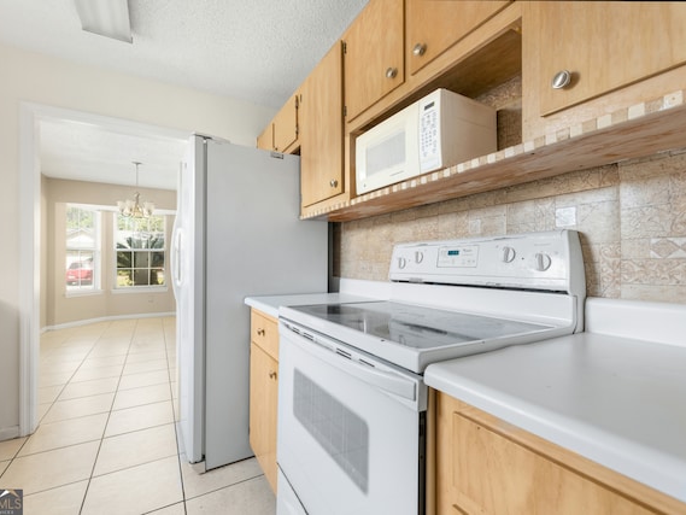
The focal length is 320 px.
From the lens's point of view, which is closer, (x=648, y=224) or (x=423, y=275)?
(x=648, y=224)

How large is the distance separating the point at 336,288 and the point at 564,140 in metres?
1.56

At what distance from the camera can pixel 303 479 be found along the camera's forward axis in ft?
3.60

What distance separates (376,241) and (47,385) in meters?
3.12

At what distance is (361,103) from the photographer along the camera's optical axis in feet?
4.54

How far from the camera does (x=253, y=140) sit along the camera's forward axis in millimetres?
2766

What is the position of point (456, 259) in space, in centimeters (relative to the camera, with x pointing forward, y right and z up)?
(126, 43, -1)

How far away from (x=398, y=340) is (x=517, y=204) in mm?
719

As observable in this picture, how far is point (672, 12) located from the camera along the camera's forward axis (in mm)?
328

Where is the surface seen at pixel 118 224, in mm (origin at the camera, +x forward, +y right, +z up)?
(5682, -4037, 586)

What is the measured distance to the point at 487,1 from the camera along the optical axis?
0.86 metres

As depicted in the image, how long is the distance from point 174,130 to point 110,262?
172 inches

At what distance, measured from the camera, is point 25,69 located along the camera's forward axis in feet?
6.71

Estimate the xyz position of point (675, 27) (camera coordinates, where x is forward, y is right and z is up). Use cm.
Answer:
(48, 47, 33)

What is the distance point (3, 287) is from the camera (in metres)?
1.97

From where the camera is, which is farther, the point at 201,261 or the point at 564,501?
the point at 201,261

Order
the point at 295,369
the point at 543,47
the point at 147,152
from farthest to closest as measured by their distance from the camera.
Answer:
the point at 147,152 > the point at 295,369 > the point at 543,47

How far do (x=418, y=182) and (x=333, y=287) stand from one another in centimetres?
119

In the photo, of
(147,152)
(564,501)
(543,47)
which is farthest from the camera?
(147,152)

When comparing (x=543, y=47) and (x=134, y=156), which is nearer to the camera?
(x=543, y=47)

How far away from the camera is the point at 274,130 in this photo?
2.34 meters

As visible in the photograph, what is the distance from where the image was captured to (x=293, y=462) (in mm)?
1172

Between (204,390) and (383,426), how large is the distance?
4.25 feet
